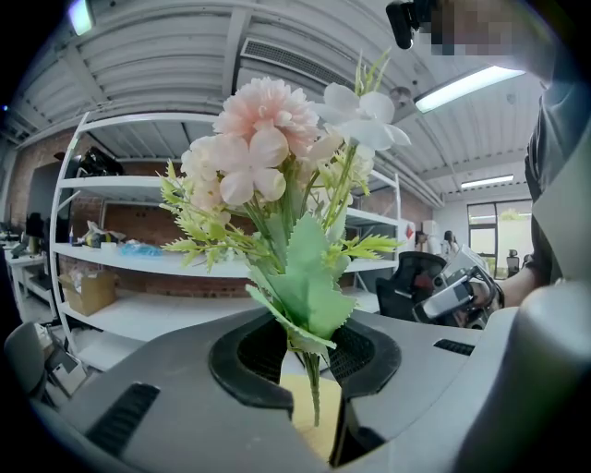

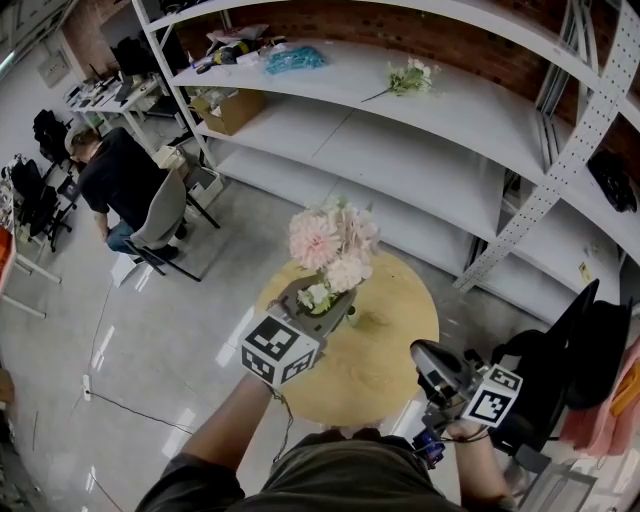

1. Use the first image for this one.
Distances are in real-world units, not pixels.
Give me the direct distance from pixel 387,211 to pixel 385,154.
0.92 m
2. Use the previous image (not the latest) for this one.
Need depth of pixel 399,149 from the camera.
1.89 m
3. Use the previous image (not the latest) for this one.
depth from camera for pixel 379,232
1.54 m
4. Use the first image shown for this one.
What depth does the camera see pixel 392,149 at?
1.94 m
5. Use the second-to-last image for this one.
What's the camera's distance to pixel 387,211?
1.44 m
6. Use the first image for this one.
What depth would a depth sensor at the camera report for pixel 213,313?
0.89 m
